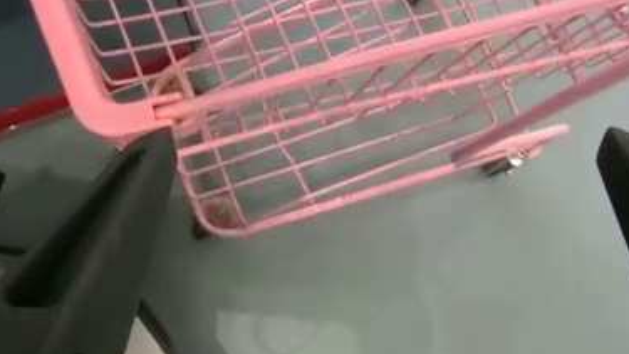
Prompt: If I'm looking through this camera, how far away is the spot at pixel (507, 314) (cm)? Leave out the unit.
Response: 98.5

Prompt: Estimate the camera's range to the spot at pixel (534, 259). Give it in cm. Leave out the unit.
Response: 101.2

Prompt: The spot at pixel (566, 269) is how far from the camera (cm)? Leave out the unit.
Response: 101.8

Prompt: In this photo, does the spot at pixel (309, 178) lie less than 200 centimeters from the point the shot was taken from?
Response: yes

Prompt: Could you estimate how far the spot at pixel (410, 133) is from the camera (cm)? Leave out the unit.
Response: 97.5

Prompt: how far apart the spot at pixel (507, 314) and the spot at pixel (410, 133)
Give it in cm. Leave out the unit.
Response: 37.2

